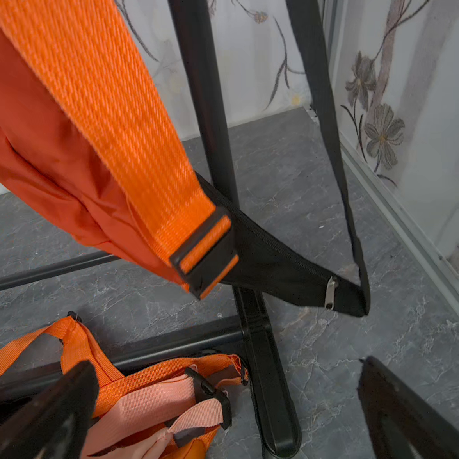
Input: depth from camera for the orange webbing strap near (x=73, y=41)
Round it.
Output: Approximately 4 inches.
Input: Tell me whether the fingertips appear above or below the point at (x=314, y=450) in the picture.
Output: In the picture, the fingertips are above the point at (x=314, y=450).
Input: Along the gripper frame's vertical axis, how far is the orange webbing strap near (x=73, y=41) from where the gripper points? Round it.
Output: Shift 4 inches up to line up.
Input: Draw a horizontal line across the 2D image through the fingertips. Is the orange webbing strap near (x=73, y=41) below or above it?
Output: The orange webbing strap near (x=73, y=41) appears above the fingertips in the 2D image.
